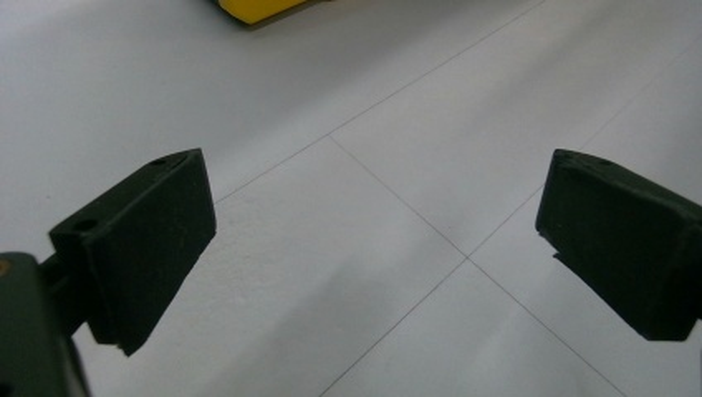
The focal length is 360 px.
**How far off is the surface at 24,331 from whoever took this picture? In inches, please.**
1.9 in

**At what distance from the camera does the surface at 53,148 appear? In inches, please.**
7.3 in

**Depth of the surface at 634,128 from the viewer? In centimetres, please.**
18.9 cm

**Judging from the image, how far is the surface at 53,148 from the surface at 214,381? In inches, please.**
6.0 in

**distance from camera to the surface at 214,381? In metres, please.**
0.123 m

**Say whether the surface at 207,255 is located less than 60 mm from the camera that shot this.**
No

